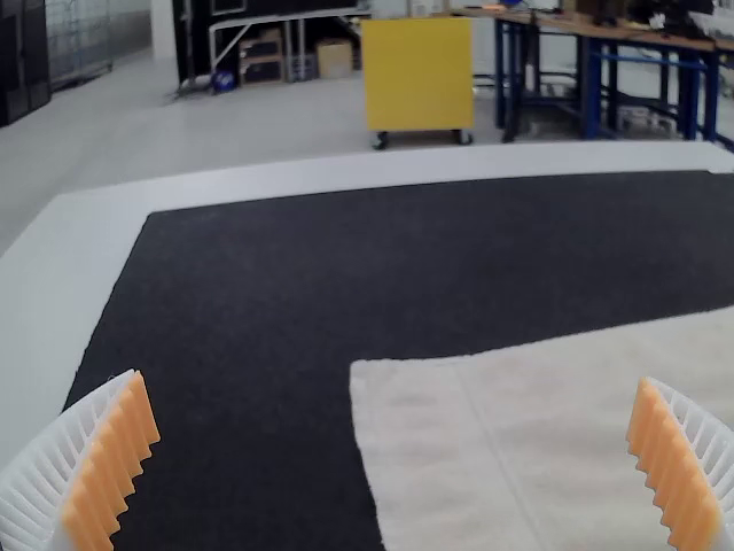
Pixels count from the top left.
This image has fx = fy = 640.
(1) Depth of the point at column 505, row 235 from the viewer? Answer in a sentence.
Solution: The z-distance from the camera to the point at column 505, row 235 is 72 centimeters.
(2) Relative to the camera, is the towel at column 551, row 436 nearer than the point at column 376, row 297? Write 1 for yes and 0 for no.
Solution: 1
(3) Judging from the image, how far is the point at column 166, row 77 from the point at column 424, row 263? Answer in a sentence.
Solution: The segment joining the point at column 166, row 77 and the point at column 424, row 263 has a length of 726 centimeters.
